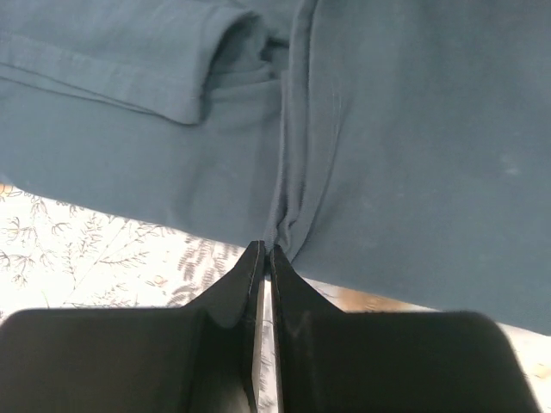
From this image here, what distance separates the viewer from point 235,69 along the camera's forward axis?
0.190 m

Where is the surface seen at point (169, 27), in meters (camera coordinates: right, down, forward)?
(-0.053, -0.098, 0.180)

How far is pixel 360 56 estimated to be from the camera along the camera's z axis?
184 millimetres

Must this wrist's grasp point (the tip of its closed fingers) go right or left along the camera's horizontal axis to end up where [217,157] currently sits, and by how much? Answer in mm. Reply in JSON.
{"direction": "left", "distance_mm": 29}

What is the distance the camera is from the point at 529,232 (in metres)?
0.174

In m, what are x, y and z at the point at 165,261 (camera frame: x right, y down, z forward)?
(-0.067, 0.034, 0.220)

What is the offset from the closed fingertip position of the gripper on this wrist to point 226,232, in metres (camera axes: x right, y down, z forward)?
(-0.024, -0.004, 0.054)

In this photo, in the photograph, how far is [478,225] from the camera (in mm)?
180

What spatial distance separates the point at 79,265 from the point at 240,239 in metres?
0.121

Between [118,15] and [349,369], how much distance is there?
223 mm

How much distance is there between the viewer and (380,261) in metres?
0.192

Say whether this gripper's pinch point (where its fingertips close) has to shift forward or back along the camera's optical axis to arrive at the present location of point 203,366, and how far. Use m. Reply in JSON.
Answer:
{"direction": "back", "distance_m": 0.115}

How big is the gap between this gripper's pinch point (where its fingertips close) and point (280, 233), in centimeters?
4.6

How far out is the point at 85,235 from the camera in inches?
9.12

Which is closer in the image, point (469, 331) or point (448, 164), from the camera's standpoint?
point (469, 331)

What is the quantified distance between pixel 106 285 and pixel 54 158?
9.0 cm

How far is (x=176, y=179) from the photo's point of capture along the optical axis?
201mm

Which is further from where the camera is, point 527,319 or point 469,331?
point 527,319

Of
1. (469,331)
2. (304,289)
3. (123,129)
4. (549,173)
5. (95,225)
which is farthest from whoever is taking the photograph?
(95,225)

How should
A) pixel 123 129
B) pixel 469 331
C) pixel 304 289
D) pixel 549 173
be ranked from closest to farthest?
pixel 469 331 < pixel 304 289 < pixel 549 173 < pixel 123 129

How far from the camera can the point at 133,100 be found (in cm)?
19.6

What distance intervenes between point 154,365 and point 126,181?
0.644 feet

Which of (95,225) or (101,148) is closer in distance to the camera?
(101,148)

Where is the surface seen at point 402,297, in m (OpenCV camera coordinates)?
(0.076, 0.050, 0.191)

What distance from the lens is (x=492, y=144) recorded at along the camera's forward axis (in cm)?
17.8

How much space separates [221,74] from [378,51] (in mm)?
87

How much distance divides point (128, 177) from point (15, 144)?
8.8 centimetres
